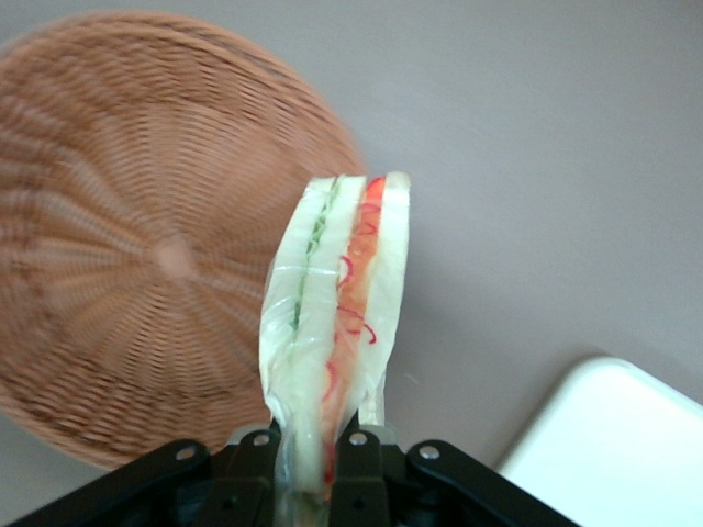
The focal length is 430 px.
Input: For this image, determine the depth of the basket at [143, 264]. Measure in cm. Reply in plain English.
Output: The distance from the camera to the basket at [143, 264] is 31.2 cm.
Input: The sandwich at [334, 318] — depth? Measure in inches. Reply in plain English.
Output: Measured from the camera, the sandwich at [334, 318] is 5.6 in away.
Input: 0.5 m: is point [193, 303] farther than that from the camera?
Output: No.
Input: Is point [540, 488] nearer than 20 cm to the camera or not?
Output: No.
